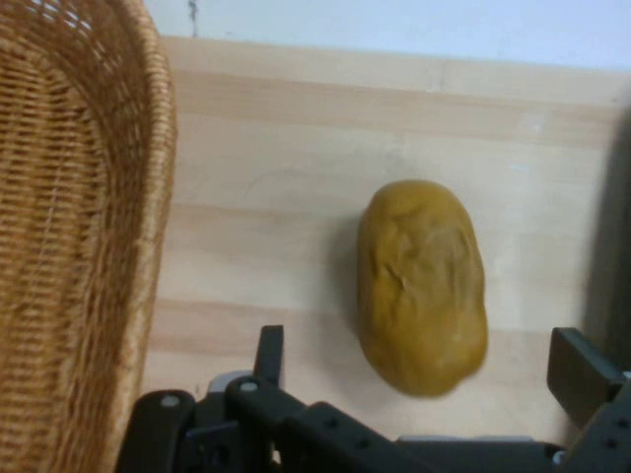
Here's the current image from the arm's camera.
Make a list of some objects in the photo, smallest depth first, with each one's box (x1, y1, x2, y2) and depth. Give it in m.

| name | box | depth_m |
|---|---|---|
| yellow-brown potato | [358, 180, 487, 396] | 0.234 |
| brown wicker basket | [0, 0, 175, 473] | 0.300 |

